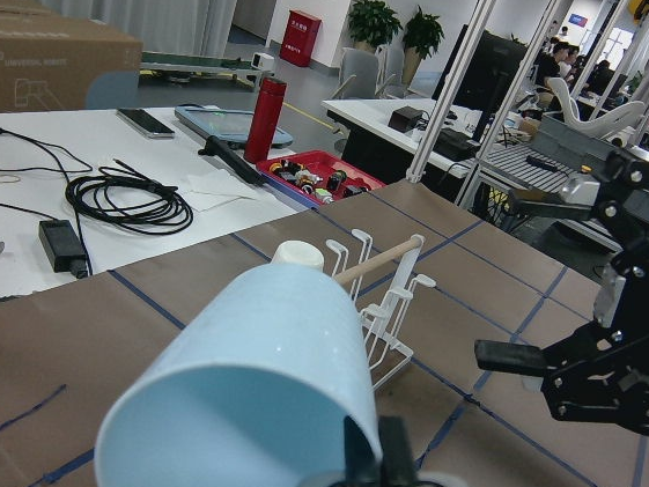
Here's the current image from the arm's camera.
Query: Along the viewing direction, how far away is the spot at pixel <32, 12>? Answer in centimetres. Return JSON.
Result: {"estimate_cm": 289.9}
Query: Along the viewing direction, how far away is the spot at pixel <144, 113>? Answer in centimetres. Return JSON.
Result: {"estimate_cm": 146.3}
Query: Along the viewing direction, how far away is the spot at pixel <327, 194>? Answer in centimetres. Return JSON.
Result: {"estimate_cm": 136.4}
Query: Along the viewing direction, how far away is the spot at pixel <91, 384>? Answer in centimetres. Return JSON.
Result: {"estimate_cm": 57.4}
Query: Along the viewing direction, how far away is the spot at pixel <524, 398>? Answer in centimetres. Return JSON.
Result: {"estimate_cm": 78.9}
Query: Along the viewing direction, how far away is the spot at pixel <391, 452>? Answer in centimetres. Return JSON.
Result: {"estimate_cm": 13.4}
